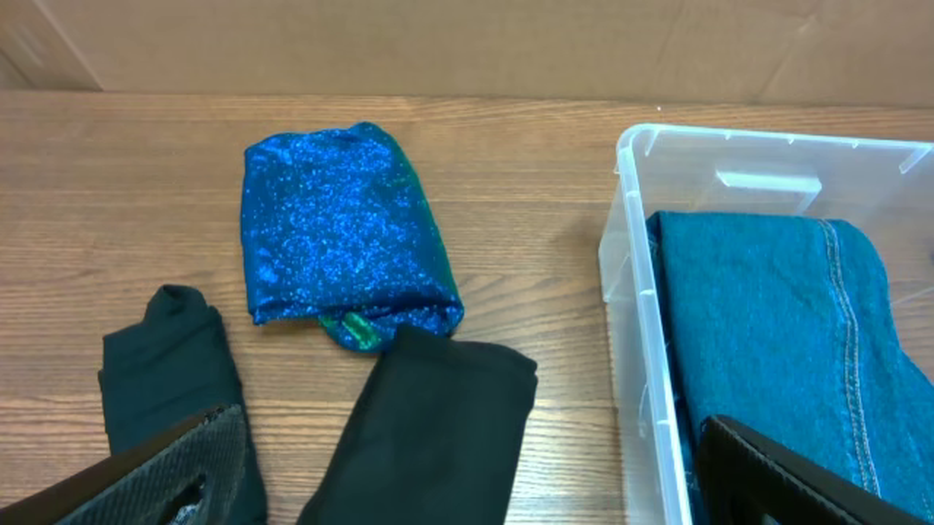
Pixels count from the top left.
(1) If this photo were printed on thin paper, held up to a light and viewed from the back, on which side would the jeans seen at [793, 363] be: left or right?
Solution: left
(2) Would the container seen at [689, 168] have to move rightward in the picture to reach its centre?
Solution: no
